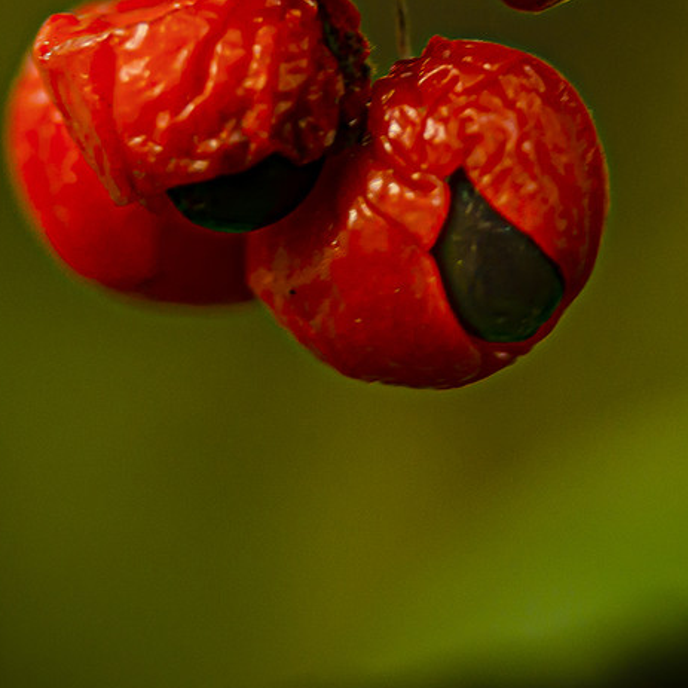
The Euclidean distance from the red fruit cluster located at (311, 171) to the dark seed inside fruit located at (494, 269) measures 0.4cm.
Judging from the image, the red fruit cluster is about 1.1cm long.
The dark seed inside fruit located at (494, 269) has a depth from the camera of 3.9cm.
